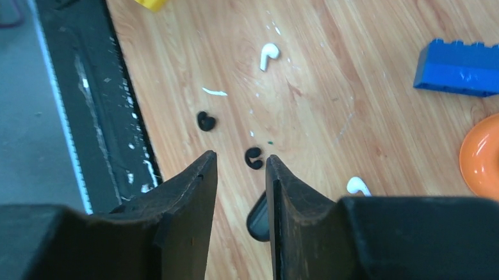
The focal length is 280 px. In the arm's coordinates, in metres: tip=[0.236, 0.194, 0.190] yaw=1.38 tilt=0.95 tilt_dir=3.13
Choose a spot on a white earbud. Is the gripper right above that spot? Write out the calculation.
White earbud: at (270, 50)
Going straight down, the gripper lands at: (286, 148)
Gap right in the image ≈ -0.014 m
Gap up in the image ≈ 0.112 m
Image right, in the arm's axes = (cos(yaw), sin(yaw)) = (cos(1.38), sin(1.38)) = (0.190, 0.982)
Image up, in the arm's axes = (-sin(yaw), cos(yaw)) = (-0.982, 0.190)
Move = gap right · image right + gap up · image up = -0.014 · (0.190, 0.982) + 0.112 · (-0.982, 0.190) = (-0.113, 0.008) m
Target = tip + move = (0.236, 0.194) + (-0.113, 0.008) = (0.123, 0.202) m
Distance to move = √((-0.113)² + 0.008²) = 0.113 m
Lined up (within 0.02 m)? 0.113 ≥ 0.02, so no
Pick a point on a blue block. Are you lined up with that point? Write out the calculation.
Blue block: at (462, 69)
Going straight down, the gripper lands at: (286, 148)
Gap right in the image ≈ 0.165 m
Gap up in the image ≈ 0.070 m
Image right, in the arm's axes = (cos(yaw), sin(yaw)) = (cos(1.38), sin(1.38)) = (0.190, 0.982)
Image up, in the arm's axes = (-sin(yaw), cos(yaw)) = (-0.982, 0.190)
Move = gap right · image right + gap up · image up = 0.165 · (0.190, 0.982) + 0.070 · (-0.982, 0.190) = (-0.037, 0.175) m
Target = tip + move = (0.236, 0.194) + (-0.037, 0.175) = (0.199, 0.369) m
Distance to move = √((-0.037)² + 0.175²) = 0.179 m
Lined up (within 0.02 m)? 0.179 ≥ 0.02, so no
